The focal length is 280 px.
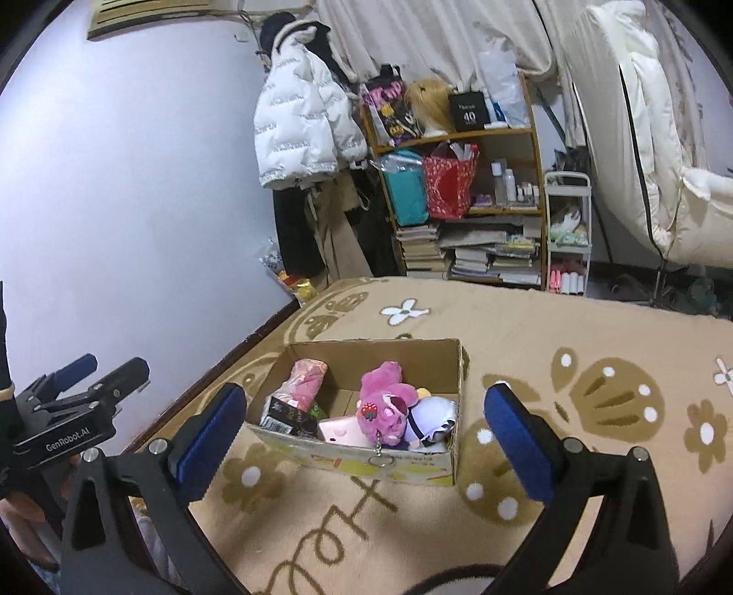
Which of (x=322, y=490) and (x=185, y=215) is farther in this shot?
(x=185, y=215)

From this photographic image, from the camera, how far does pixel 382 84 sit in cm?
88.8

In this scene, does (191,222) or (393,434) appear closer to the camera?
(393,434)

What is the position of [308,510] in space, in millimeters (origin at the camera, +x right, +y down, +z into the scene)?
(-72, 260, 281)

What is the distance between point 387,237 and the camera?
1.42 metres

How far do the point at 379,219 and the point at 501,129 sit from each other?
2.429ft

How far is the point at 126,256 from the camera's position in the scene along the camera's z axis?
0.85 metres

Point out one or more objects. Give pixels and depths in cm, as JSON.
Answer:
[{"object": "cardboard box", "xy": [416, 354], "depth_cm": 34.6}]

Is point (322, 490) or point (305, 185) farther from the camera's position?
point (305, 185)

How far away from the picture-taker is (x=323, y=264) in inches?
53.08

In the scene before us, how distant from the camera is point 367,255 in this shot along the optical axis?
1.39 m

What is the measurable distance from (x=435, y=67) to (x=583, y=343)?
4.126 feet

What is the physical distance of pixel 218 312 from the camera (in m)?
1.25

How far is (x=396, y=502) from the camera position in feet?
0.89

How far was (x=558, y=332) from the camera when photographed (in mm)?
409

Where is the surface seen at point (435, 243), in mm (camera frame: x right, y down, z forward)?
(316, -273, 1222)

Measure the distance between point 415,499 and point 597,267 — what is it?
140.2 cm

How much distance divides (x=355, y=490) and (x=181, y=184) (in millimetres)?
1328
